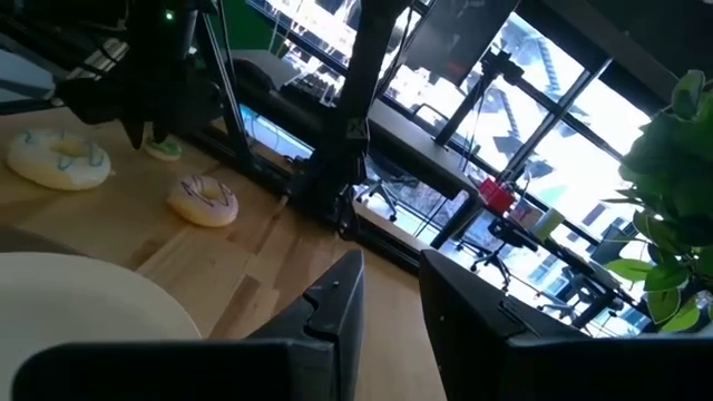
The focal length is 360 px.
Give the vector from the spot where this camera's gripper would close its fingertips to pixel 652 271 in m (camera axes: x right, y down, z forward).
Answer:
(0.201, 0.033, 0.153)

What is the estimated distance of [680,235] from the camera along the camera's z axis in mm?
239

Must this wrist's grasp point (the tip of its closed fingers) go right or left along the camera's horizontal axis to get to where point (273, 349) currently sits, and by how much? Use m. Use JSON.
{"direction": "left", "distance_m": 0.019}

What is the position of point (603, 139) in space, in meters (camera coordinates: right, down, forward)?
(2.321, -0.595, 3.466)

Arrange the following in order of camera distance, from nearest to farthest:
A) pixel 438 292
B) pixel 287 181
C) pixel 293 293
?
1. pixel 438 292
2. pixel 293 293
3. pixel 287 181

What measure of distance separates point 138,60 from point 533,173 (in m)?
3.771

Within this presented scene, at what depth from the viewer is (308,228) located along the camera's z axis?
0.579m

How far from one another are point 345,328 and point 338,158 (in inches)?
20.78

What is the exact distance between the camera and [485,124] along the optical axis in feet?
11.589

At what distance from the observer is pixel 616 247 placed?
3.367 meters

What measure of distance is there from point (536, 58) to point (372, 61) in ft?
11.188

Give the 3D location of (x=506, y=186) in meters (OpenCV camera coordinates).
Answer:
(0.920, -0.094, 2.324)

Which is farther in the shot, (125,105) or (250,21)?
(250,21)

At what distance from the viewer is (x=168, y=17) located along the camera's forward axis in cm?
36.5

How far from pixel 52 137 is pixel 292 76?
778mm

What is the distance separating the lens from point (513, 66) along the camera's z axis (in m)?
1.170

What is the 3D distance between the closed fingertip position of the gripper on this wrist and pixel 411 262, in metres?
0.574

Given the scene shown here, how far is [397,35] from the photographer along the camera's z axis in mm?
524

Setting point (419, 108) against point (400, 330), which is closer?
point (400, 330)

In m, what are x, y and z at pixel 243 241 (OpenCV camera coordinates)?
(-0.152, 0.051, 0.456)

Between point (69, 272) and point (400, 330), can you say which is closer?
point (69, 272)

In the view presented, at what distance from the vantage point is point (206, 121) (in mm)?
429

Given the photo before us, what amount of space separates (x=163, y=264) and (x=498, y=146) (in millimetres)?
3635

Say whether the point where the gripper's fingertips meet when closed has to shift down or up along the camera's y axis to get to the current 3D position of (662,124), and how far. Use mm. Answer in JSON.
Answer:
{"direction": "up", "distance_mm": 74}

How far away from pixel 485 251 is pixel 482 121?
1.295 metres

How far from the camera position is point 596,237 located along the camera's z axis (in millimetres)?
3563

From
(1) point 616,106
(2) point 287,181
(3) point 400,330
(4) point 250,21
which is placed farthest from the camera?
(1) point 616,106
